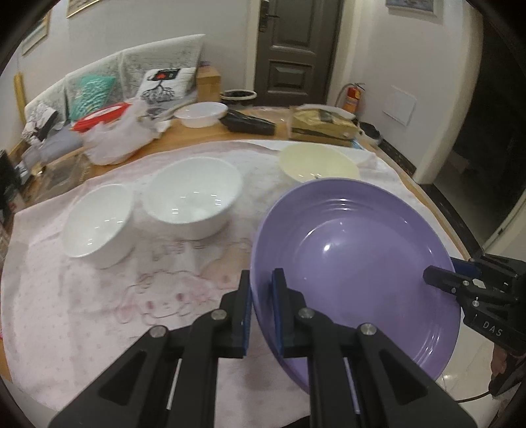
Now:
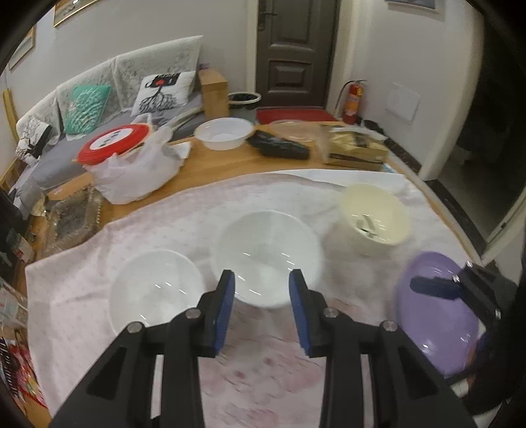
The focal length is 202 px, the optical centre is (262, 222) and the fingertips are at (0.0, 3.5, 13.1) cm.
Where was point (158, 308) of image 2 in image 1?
[102, 238]
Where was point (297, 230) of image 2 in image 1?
[226, 173]
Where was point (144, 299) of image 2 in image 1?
[94, 231]
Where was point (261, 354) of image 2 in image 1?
[175, 288]
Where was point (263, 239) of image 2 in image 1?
[197, 184]
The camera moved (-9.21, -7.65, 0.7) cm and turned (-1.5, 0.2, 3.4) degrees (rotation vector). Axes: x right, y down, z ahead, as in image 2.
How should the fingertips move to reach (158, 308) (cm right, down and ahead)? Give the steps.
Match in image 1: (102, 238)
Lens distortion: too large to triangulate
Depth by eye ≈ 21.5 cm
Right of the camera ≈ -13.1 cm
Down from the camera ≈ 10.9 cm
Offset = (right, down, depth) - fingertips = (-13.1, 10.9, 21.5) - (0.0, 3.5, 13.1) = (-13.1, 7.4, 8.4) cm
Is that point where the fingertips would close? no
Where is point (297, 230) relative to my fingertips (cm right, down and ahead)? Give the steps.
Match in image 1: (226, 173)
Lens distortion: small
Without the rotation = (226, 173) rotated by (1.5, -0.2, -3.4) degrees = (222, 170)
Disparity in x = 222 - 297 = -75 px
Pixels from centre = 222 - 262 = -40 px
Depth = (focal length * move right - pixels from centre * move ahead) / disparity = (202 * (-9.21) - (-40) * 0.7) / (-75) = (-1860.42 - (-28)) / (-75) = -1832.42 / (-75) = 24.4 cm
Right of the camera = (x - centre x) * depth / focal length = (297 - 262) * 24.4 / 202 = 4.2 cm
Down from the camera = (y - centre y) * depth / focal length = (230 - 222) * 24.4 / 202 = 1.0 cm
Offset = (right, down, depth) - fingertips = (4.2, 1.0, 24.4) - (0.0, 3.5, 13.1) = (4.2, -2.5, 11.3) cm
Is that point where the fingertips would close? no
